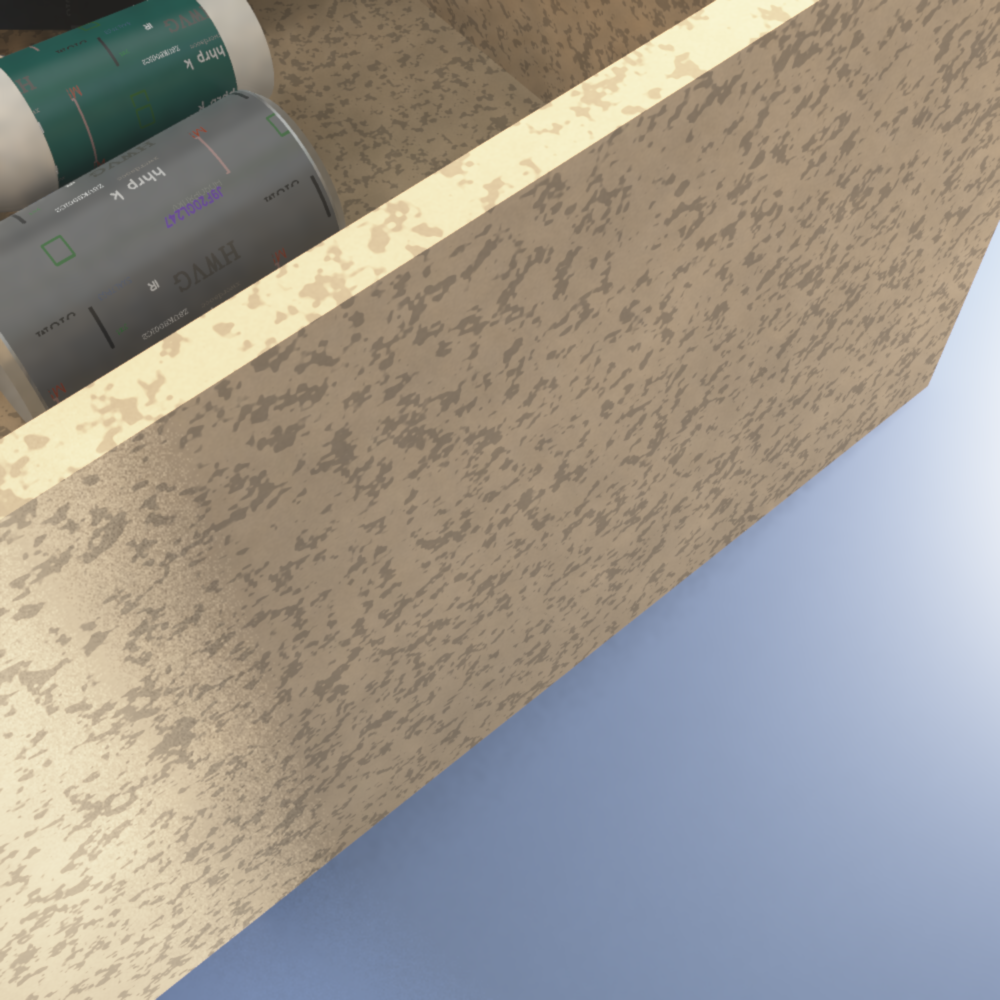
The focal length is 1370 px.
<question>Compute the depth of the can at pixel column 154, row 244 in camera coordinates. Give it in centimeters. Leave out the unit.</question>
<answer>42.6</answer>
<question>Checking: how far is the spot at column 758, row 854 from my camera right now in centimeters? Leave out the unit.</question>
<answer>38.8</answer>
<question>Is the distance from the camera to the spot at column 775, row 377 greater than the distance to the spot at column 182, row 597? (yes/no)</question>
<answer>Yes.</answer>
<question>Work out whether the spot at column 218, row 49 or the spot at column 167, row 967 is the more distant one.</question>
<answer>spot at column 218, row 49</answer>
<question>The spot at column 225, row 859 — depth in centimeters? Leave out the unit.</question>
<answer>33.5</answer>
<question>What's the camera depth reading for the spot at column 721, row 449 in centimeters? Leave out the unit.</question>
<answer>37.3</answer>
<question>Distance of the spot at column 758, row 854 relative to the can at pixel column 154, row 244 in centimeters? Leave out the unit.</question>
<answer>25.8</answer>
